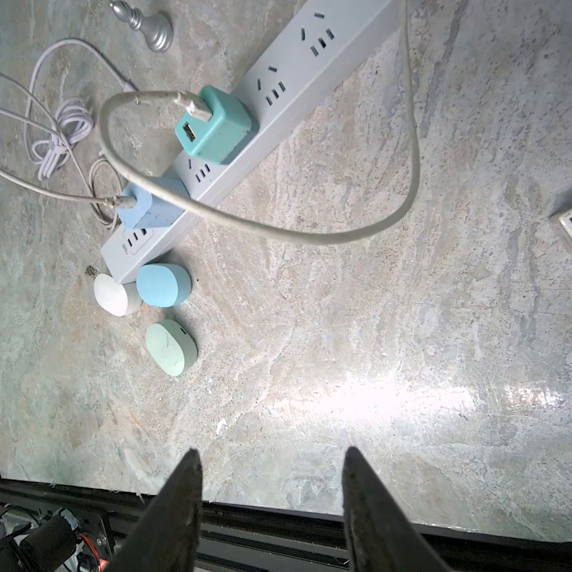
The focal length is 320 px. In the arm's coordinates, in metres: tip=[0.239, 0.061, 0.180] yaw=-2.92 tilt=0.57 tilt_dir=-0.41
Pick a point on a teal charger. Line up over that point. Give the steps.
Teal charger: pixel (210, 139)
Spot straight below the gripper: (373, 321)
Error right in the picture ~ -0.101 m
Error up in the picture ~ 0.123 m
Picture right, in the arm's axes = (cos(yaw), sin(yaw)) = (cos(-2.92), sin(-2.92)) = (-0.976, -0.220)
Picture up, in the arm's axes = (-sin(yaw), cos(yaw)) = (0.220, -0.976)
Move = error right * picture right + error up * picture up = -0.101 * (-0.976, -0.220) + 0.123 * (0.220, -0.976) = (0.126, -0.098) m
Target = tip + move = (0.239, 0.061) + (0.126, -0.098) = (0.365, -0.037) m
Length of the move = sqrt(0.126**2 + (-0.098)**2) = 0.160 m
Lined up before moving (within 0.02 m)? 0.160 >= 0.02, so no
